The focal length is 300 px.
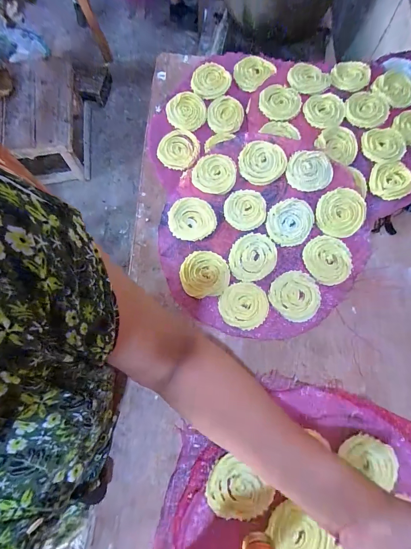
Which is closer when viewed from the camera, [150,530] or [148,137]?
[150,530]

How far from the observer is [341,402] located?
1.386 feet

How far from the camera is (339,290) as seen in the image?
0.48 m

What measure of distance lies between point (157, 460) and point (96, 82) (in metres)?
1.91

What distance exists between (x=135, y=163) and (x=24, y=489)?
5.439 ft

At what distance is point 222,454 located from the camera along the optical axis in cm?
39.9

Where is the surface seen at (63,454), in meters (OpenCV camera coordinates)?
(-0.121, 0.153, 0.255)

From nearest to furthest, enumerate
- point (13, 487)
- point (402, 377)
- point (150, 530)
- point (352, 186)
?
point (13, 487) < point (150, 530) < point (402, 377) < point (352, 186)

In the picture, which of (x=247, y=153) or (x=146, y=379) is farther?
(x=247, y=153)

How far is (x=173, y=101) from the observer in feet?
1.81

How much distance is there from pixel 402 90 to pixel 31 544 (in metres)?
0.82

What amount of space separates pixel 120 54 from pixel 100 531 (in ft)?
6.88

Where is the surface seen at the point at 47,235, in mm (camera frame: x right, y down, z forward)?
(-102, -25, 194)

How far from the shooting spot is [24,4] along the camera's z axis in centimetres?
154.7

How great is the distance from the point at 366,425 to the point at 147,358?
31.9cm

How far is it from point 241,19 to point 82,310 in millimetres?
1327

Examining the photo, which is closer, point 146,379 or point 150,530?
point 146,379

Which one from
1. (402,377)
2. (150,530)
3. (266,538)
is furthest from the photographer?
(402,377)

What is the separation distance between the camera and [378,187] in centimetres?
50.7

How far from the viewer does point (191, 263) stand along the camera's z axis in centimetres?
48.7

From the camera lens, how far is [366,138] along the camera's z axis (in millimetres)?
529

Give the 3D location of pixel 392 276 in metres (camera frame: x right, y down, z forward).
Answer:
(0.305, 0.003, 0.488)

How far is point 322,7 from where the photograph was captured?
132.8 cm
